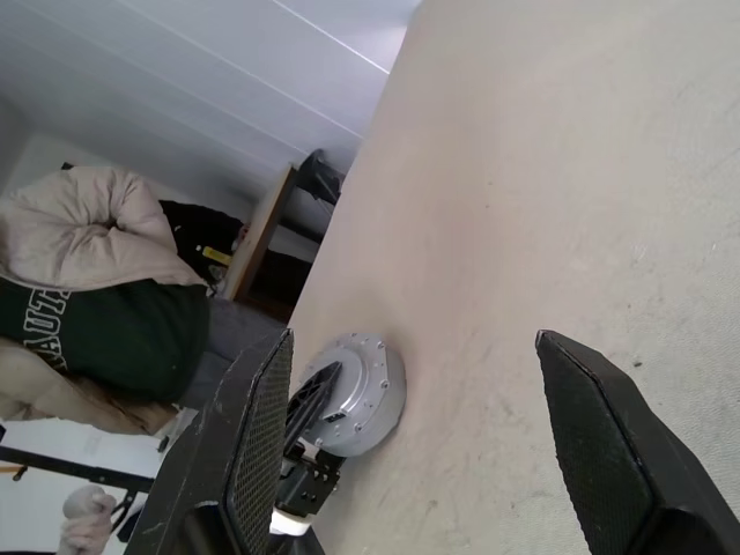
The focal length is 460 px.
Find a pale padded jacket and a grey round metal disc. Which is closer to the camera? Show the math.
Pale padded jacket: pixel (86, 228), depth ≈ 113.8 cm
Grey round metal disc: pixel (363, 409), depth ≈ 31.3 cm
Depths: 31.3 < 113.8
Answer: grey round metal disc
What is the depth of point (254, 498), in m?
0.071
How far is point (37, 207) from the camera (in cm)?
110.6
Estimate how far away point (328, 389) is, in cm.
33.2
